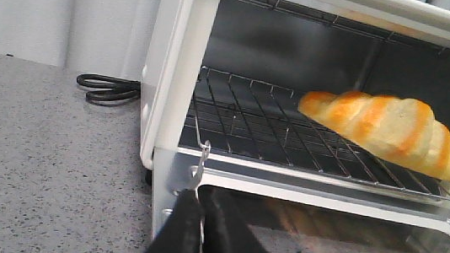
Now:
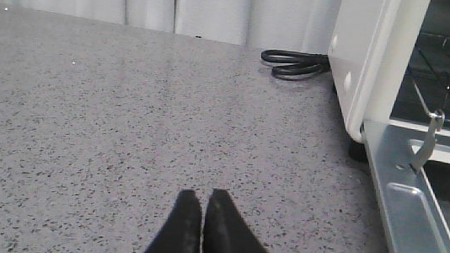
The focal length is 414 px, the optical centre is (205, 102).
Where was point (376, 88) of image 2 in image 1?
[164, 119]
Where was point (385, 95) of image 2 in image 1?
[172, 126]
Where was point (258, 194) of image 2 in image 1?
[42, 229]
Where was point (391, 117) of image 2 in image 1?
[179, 145]
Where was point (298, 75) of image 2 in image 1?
[113, 101]
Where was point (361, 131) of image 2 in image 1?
[152, 158]
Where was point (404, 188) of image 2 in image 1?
hidden
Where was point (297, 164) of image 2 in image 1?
[92, 194]
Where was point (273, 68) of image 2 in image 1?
[87, 93]
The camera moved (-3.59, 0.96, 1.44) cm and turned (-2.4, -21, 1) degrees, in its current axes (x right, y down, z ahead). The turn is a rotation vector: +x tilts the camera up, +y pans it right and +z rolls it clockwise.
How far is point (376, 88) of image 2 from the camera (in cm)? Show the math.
Match in image 1: (164, 119)
Lens distortion: small
Corrected for the turn = (164, 119) rotated by (2.4, 21, -1) degrees = (319, 101)
Shift in x = 319 - 376 = -57 px
Pixels from centre = 319 - 205 = 114 px
Depth = (focal length * move right - pixels from centre * move ahead) / shift = (414 * (-3.59) - 114 * 1.44) / (-57) = (-1486.26 - 164.16) / (-57) = -1650.42 / (-57) = 29.0 cm
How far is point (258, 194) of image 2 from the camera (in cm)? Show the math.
Match in image 1: (42, 229)
Lens distortion: small
Corrected for the turn = (42, 229) rotated by (2.4, 21, -1) degrees = (204, 203)
Shift in x = 204 - 258 = -54 px
Pixels from centre = 204 - 205 = -1 px
Depth = (focal length * move right - pixels from centre * move ahead) / shift = (414 * (-3.59) - (-1) * 1.44) / (-54) = (-1486.26 - (-1.44)) / (-54) = -1484.82 / (-54) = 27.5 cm
